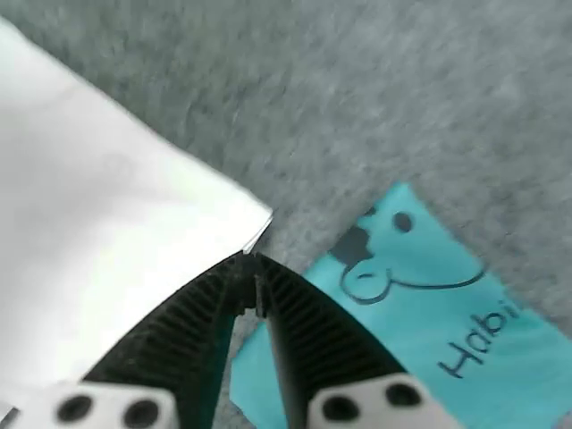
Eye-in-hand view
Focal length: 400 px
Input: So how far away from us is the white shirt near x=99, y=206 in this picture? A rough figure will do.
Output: 8 inches
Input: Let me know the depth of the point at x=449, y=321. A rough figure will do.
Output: 8 inches
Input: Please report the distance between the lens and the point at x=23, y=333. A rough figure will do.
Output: 8 inches
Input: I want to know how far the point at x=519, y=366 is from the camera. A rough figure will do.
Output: 8 inches
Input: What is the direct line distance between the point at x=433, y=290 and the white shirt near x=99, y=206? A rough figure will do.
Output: 7 inches
